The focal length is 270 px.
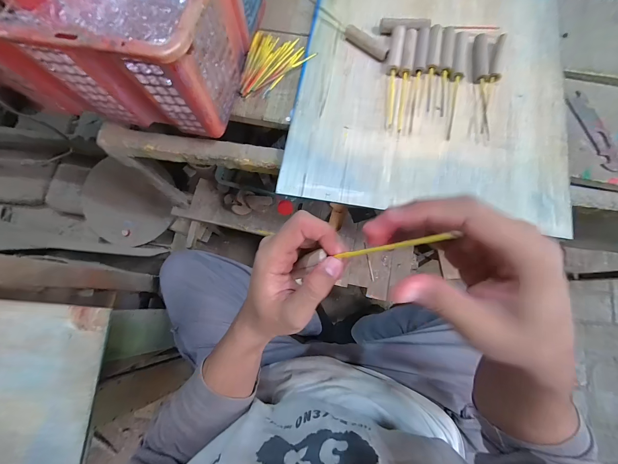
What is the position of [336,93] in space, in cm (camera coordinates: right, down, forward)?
(4.3, -21.7, 42.9)

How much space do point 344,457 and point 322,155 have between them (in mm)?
351

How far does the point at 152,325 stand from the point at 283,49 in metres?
0.62

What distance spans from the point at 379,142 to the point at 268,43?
256 mm

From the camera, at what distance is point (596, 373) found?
936 millimetres

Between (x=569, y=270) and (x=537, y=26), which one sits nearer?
(x=537, y=26)

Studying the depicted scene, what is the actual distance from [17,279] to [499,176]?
714 millimetres

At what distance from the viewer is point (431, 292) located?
0.477ft

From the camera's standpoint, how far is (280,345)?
0.51 meters

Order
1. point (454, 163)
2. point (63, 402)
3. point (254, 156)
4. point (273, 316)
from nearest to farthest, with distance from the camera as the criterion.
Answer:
point (273, 316) → point (63, 402) → point (454, 163) → point (254, 156)

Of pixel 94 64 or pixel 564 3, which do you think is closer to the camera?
pixel 94 64

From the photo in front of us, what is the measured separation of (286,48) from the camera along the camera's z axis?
46.0 centimetres

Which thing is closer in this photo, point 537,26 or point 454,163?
point 454,163

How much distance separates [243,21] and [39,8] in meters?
0.31

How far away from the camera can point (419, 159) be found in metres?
0.40

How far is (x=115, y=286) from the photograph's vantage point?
0.61m

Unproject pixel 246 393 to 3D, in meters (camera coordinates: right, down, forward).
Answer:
(-0.067, 0.172, 0.291)

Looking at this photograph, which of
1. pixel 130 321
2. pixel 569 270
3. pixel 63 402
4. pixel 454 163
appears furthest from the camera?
pixel 569 270

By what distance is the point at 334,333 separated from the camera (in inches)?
32.19

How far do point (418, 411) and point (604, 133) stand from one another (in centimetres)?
50.6

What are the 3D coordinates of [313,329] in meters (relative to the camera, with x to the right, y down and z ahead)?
(0.013, 0.268, 0.752)

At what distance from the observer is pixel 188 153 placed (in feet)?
1.45

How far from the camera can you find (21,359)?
1.021 ft
